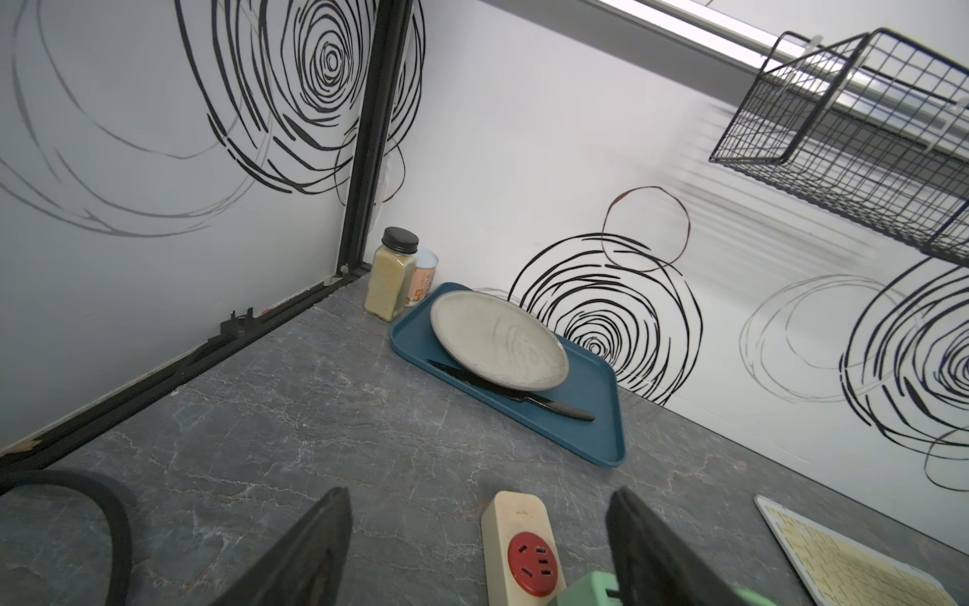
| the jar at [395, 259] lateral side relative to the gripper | Left |
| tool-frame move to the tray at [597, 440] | Right 0.137 metres; down 0.225 metres; forward 0.228 metres |
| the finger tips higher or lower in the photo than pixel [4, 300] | Lower |
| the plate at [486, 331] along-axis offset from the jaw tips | 0.357 metres |
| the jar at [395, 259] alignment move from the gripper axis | Left 0.102 metres; down 0.047 metres |
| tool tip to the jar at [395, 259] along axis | 0.320 metres |
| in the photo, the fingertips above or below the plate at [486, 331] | Below |
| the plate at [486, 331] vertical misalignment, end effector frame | Down 0.161 metres |
